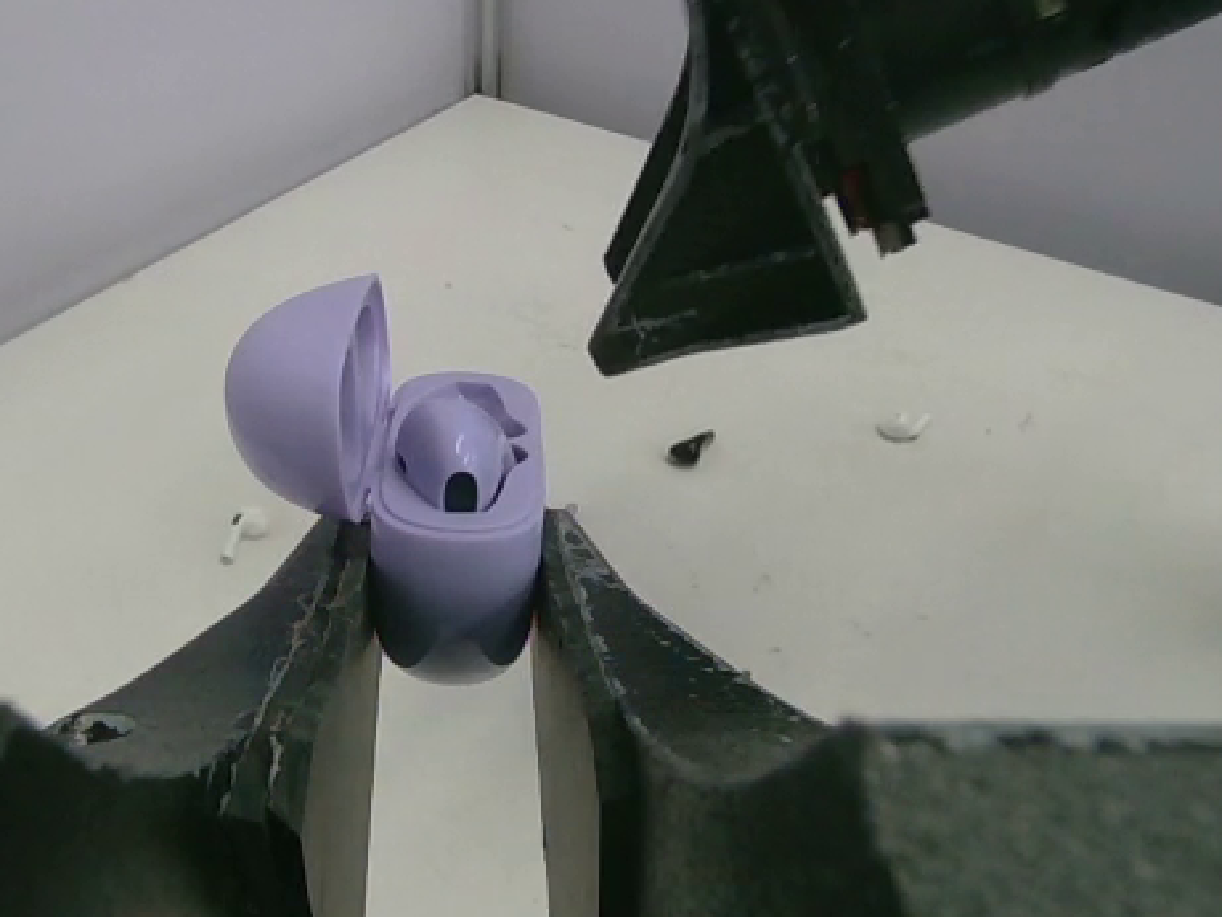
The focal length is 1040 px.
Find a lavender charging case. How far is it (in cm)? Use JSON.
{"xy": [436, 462], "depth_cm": 11.9}
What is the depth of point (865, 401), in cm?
59.6
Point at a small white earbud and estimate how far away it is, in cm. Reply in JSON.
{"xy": [247, 523], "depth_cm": 51.3}
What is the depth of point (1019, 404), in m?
0.59
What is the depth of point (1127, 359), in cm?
62.6
